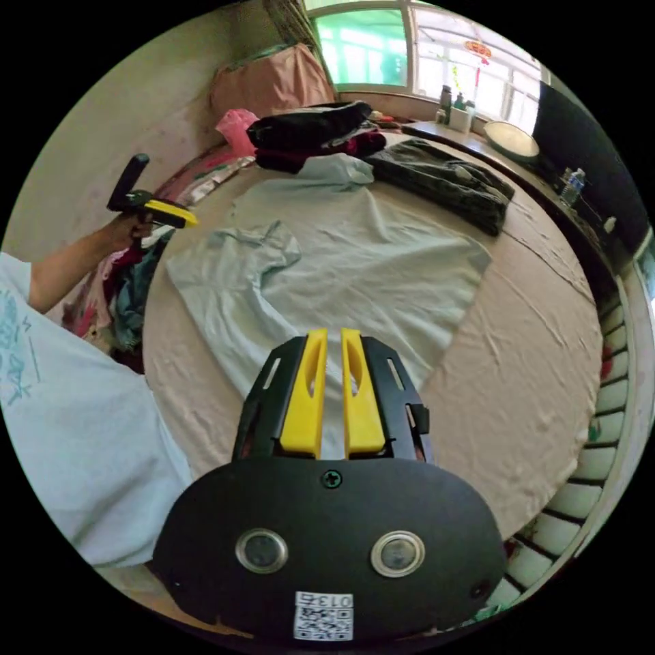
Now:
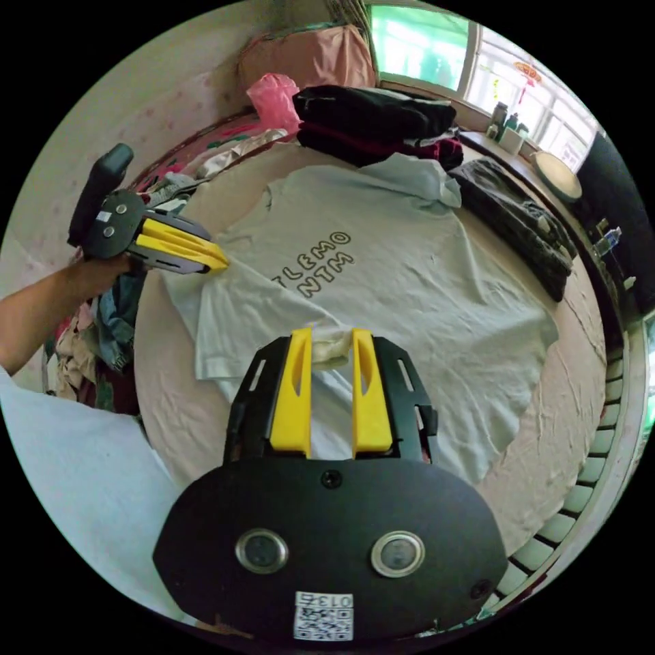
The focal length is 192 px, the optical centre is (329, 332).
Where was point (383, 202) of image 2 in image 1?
[310, 195]
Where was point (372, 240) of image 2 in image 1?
[297, 221]
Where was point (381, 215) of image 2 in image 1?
[307, 203]
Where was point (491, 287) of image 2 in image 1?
[397, 230]
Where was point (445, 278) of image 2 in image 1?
[351, 231]
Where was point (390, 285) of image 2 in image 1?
[306, 245]
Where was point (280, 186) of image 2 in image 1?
[241, 200]
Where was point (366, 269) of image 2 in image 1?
[290, 239]
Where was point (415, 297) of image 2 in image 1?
[324, 248]
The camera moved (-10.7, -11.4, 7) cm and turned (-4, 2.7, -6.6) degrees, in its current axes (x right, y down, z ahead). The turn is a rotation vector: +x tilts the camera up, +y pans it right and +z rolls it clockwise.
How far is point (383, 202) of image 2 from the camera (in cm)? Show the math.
In image 1: (310, 195)
Lens distortion: too large to triangulate
Depth by eye ≈ 25.7 cm
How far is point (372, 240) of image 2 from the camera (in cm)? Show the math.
In image 1: (297, 221)
Lens distortion: too large to triangulate
Depth by eye ≈ 23.7 cm
